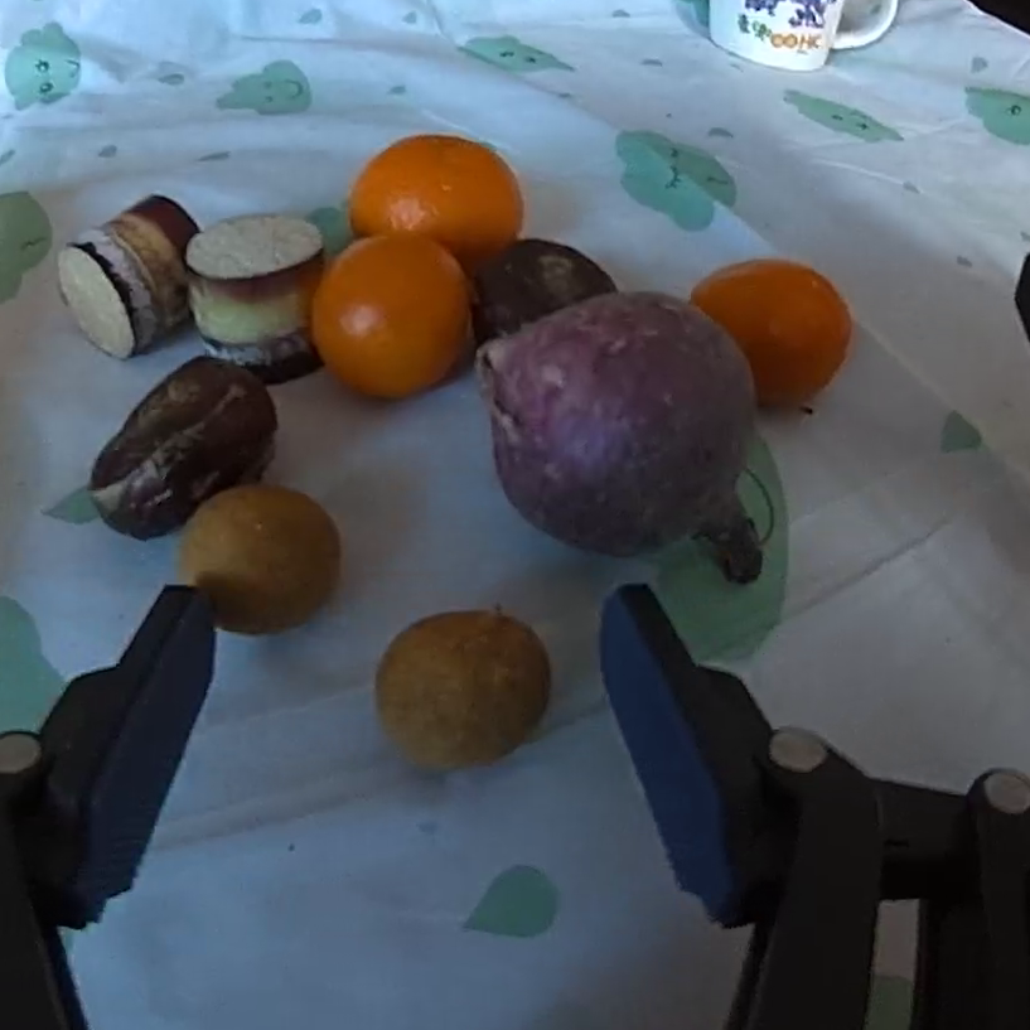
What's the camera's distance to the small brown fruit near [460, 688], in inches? approximately 4.2 in
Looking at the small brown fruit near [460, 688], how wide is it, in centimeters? approximately 2.6 cm
